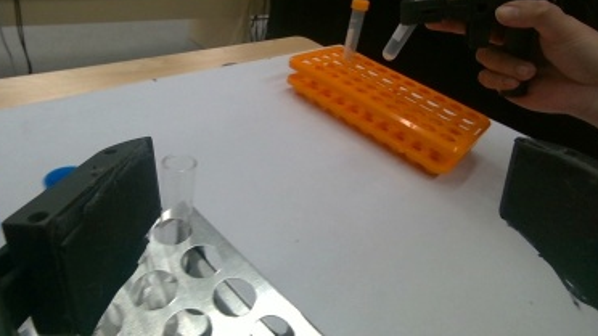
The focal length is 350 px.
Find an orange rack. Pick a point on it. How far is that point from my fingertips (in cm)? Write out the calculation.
Where the fingertips would meet: pixel (322, 166), depth ~ 11.4 cm
Orange rack: pixel (389, 106), depth ~ 40.4 cm
Ahead = object depth - fingertip depth = 40.4 - 11.4 = 29.0 cm
Right of the fingertips ~ 10.3 cm
Down from the fingertips ~ -4.9 cm
Total distance = sqrt(ahead**2 + right**2 + down**2) = sqrt(29.0**2 + 10.3**2 + (-4.9)**2) = 31.2 cm
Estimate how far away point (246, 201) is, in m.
0.30
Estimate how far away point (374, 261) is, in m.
0.28
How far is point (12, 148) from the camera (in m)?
0.29
